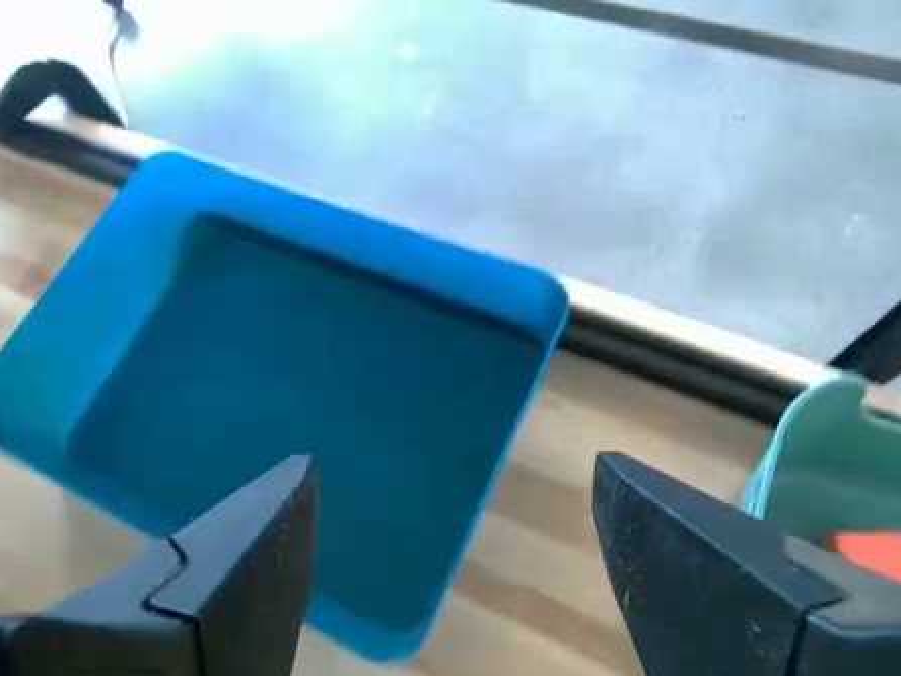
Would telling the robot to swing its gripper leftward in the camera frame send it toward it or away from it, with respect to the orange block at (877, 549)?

away from it

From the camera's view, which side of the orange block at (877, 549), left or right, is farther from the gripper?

right

